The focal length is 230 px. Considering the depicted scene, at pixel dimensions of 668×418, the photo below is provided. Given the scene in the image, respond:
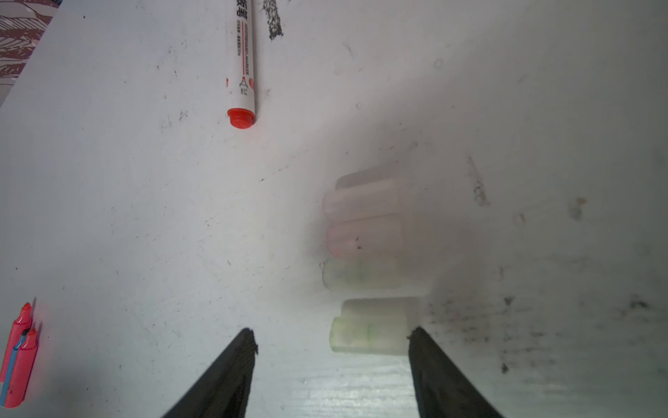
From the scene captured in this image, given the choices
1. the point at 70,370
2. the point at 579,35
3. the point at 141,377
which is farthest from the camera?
the point at 70,370

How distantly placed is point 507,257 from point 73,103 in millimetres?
426

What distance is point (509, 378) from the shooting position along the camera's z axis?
95mm

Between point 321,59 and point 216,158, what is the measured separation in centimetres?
9.5

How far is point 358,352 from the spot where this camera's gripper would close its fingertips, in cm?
3.6

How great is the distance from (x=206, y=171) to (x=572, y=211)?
0.20 meters

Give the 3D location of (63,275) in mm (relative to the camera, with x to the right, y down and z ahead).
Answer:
(-308, 74, 267)

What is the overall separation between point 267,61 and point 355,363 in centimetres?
17.3

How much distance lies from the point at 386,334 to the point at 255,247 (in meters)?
0.09

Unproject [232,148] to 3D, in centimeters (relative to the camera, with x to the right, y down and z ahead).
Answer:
(-6.9, -3.6, 16.0)

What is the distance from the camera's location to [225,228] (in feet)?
0.53

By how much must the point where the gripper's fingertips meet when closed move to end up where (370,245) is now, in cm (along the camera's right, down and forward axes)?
(2.0, -3.1, 2.5)

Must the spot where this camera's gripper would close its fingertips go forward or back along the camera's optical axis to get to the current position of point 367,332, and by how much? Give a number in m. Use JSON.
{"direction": "forward", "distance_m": 0.025}

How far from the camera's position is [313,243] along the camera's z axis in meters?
0.13

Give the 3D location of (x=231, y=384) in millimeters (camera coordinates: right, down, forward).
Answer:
(-32, 52, 73)

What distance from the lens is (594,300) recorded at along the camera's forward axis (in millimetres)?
84

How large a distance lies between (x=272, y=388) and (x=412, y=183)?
0.14 metres

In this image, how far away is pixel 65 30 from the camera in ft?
0.93

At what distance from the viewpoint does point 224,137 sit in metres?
0.16

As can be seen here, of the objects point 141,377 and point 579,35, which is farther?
point 141,377

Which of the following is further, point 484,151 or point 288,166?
point 288,166

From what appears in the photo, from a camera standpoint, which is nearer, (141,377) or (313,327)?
(313,327)

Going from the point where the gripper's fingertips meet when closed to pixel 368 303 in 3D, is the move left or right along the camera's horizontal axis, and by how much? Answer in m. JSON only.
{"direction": "right", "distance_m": 0.019}

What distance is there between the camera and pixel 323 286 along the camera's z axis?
0.425 ft

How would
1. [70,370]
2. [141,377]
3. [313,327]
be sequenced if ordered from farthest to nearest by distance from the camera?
[70,370] → [141,377] → [313,327]

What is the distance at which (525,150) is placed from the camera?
94 mm

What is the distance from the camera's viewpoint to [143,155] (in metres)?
0.20
